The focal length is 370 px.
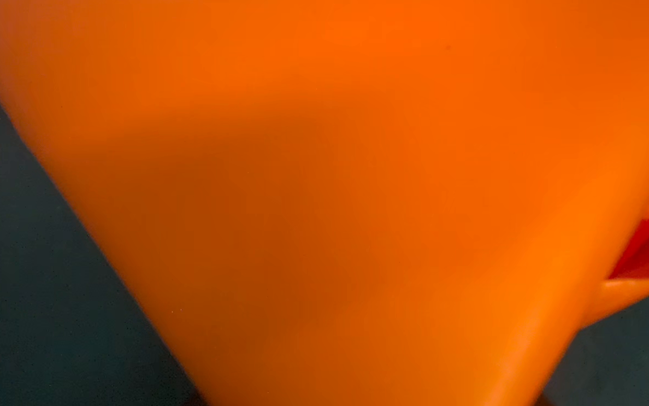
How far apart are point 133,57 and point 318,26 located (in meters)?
0.036

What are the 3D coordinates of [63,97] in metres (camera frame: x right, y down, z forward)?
(-0.049, -0.019, 0.075)

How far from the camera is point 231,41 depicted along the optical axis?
0.071 meters

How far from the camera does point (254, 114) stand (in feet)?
0.217

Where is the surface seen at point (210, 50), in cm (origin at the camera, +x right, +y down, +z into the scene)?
(-2.1, -2.7, 7.1)

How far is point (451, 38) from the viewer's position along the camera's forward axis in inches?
2.50

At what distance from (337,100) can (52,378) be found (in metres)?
0.133

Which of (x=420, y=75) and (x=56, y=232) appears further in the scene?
(x=56, y=232)

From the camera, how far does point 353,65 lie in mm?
65

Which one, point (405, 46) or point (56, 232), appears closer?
point (405, 46)

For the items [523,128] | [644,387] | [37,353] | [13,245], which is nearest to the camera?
[523,128]

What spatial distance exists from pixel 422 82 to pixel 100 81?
61 millimetres

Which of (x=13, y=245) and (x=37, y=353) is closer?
(x=37, y=353)

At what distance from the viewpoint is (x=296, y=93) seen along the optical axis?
0.065 meters

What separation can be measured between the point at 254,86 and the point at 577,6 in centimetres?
6.1

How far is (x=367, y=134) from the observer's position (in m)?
0.060

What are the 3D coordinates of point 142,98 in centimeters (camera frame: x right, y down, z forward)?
(-3.3, -1.8, 7.1)

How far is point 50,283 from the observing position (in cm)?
14.9

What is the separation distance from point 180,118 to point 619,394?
0.148 metres

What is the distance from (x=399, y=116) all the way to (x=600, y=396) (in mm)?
117

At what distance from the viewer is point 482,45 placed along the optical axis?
2.43 inches

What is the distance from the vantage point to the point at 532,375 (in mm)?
55

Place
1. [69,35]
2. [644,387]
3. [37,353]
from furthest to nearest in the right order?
[37,353]
[644,387]
[69,35]
